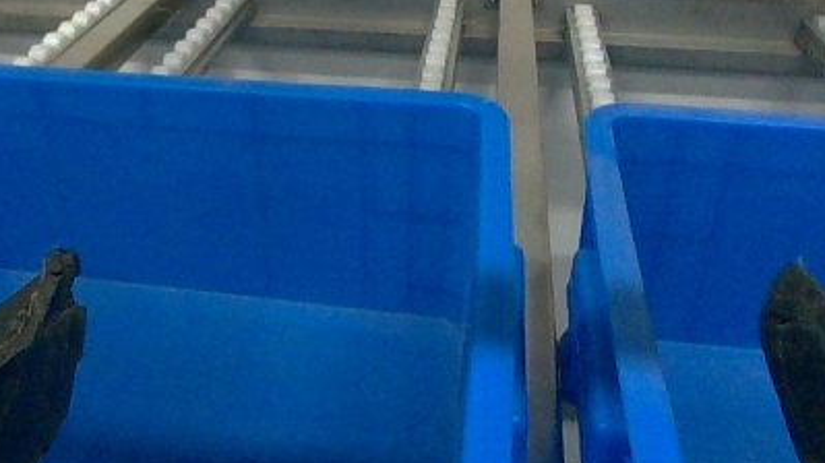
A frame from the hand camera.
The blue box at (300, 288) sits 447 mm from the gripper's fingertips.
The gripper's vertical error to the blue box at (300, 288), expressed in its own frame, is 296 mm down.
